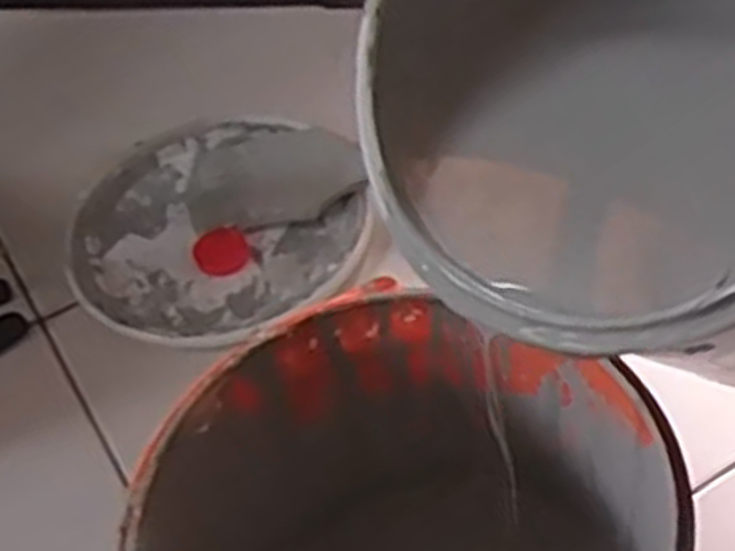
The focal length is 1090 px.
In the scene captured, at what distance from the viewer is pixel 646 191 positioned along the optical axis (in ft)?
1.153

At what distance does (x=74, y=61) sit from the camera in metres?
0.811

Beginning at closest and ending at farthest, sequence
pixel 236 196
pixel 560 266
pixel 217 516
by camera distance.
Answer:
pixel 560 266
pixel 217 516
pixel 236 196

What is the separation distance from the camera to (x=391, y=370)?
43.4cm

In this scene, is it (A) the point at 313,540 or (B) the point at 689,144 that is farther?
(A) the point at 313,540

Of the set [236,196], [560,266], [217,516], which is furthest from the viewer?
[236,196]

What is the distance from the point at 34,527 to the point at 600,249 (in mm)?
360

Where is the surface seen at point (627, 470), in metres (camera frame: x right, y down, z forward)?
(0.101, 0.077, 0.414)

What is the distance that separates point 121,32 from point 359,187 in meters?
0.252

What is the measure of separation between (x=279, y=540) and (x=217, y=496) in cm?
3.3

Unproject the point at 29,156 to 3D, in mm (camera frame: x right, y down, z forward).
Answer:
(-206, -73, 737)

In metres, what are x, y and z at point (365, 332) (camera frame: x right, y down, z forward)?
(0.000, 0.021, 0.414)

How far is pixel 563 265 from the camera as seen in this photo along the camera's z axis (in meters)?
0.350

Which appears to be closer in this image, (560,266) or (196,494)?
(560,266)

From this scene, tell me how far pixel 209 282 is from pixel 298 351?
0.250 metres

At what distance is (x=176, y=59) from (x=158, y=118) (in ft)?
0.223

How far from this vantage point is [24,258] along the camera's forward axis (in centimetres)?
68.1

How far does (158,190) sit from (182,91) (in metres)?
0.084

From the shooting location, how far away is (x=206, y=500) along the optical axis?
1.596 feet

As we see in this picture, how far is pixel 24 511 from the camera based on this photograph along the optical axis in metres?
0.587

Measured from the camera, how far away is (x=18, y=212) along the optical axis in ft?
2.292

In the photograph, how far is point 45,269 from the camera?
0.682 meters
